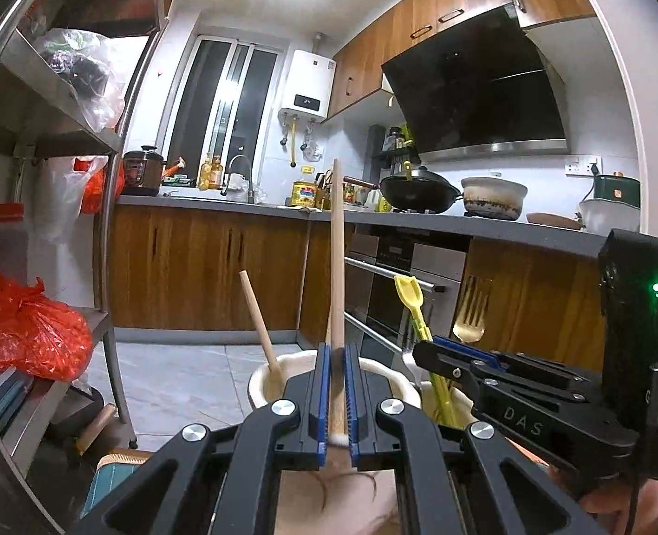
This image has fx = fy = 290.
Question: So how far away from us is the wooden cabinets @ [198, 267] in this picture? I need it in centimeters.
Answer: Its depth is about 138.4 centimeters.

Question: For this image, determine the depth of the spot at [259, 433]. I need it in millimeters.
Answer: About 66 millimeters from the camera.

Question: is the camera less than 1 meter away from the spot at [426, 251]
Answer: yes

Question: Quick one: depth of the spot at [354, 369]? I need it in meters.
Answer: Roughly 0.104 meters.

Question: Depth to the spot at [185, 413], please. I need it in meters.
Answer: 0.887 meters, roughly.

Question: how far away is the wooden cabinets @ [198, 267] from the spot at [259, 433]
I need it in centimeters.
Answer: Approximately 147.4 centimeters.

